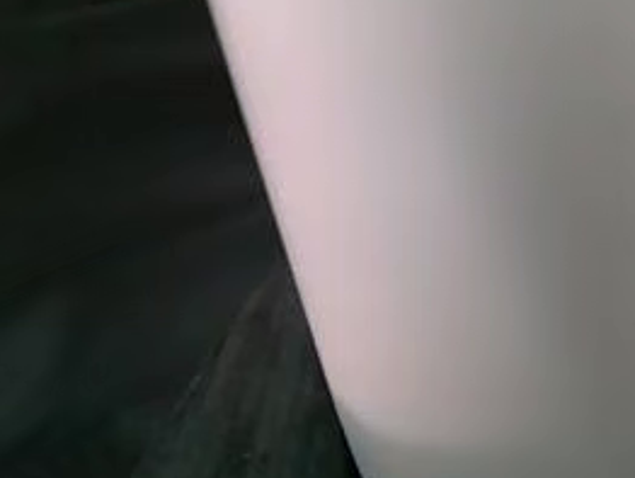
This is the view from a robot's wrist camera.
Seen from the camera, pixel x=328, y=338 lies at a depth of 6 cm.
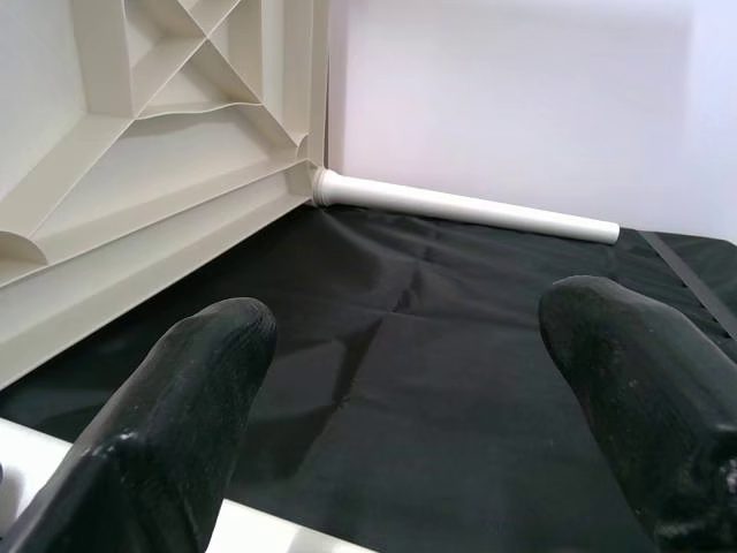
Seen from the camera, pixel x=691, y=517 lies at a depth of 6 cm.
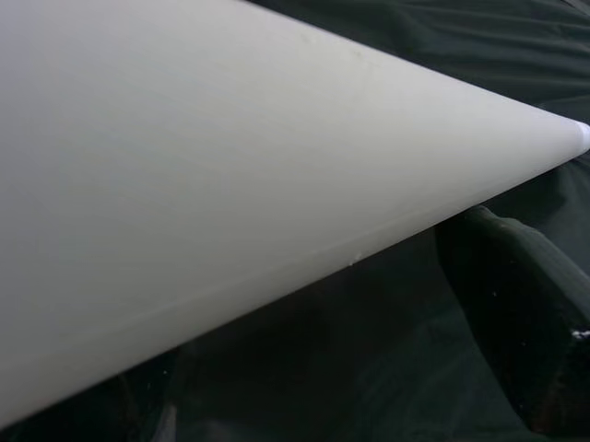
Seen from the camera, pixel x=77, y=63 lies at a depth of 5 cm.
